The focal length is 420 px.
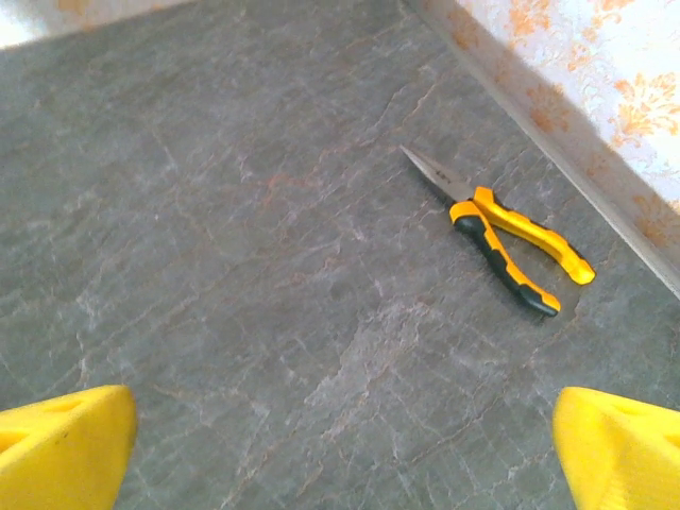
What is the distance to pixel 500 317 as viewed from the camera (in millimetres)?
267

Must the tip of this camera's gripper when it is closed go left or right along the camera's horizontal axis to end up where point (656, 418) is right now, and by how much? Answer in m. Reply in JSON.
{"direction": "right", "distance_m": 0.056}

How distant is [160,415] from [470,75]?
36.5 centimetres

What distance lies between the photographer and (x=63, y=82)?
0.375 metres

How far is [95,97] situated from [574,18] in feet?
1.357

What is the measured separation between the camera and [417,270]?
28.4cm

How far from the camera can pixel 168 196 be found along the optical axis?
0.314 metres

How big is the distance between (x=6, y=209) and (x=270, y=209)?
19.9 centimetres

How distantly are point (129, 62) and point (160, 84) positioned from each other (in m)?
0.049

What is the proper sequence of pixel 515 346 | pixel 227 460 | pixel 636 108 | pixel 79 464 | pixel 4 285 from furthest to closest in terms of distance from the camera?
pixel 636 108 > pixel 4 285 > pixel 515 346 > pixel 227 460 > pixel 79 464

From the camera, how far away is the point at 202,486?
0.732 ft

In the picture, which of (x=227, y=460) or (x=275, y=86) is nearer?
(x=227, y=460)

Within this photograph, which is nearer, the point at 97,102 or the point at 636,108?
the point at 636,108

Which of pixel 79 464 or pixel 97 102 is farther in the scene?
pixel 97 102

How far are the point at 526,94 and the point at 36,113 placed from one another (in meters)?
0.454

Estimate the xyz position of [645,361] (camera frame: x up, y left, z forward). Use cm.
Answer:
(-6.8, -18.6, 25.4)

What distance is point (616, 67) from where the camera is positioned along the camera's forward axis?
320 mm

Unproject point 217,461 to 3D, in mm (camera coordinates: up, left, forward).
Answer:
(-117, 70, 229)

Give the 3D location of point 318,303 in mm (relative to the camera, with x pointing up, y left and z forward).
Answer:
(-34, 17, 273)

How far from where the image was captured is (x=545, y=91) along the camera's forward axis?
389 millimetres

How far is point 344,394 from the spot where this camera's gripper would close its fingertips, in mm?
160

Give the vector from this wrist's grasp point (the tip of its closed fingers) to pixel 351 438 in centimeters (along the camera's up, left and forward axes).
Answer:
(-7.0, -0.3, 14.1)

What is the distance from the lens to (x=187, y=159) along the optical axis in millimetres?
331

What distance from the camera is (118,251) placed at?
0.292m

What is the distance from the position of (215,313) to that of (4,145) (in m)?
0.245

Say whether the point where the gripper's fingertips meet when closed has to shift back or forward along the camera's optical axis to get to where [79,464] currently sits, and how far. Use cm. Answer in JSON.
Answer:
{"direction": "back", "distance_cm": 1.8}

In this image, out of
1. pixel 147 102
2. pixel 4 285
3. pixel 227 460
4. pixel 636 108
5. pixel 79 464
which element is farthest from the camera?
pixel 147 102
